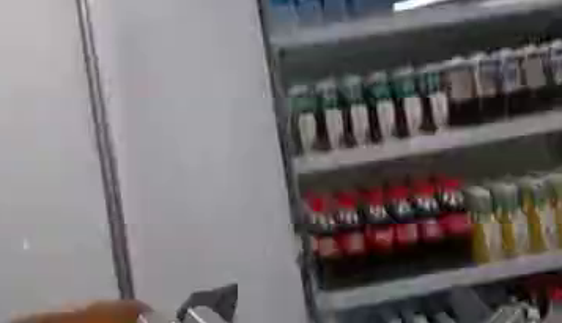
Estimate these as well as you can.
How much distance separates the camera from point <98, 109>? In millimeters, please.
Approx. 1949 millimeters
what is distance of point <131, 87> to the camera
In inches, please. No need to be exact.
Approx. 77 inches
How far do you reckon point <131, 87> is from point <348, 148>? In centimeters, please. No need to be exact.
Approx. 97 centimeters
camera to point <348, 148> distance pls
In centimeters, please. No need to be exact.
Approx. 138 centimeters
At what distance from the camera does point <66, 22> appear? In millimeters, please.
Approx. 1990 millimeters
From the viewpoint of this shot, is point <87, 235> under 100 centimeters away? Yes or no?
No
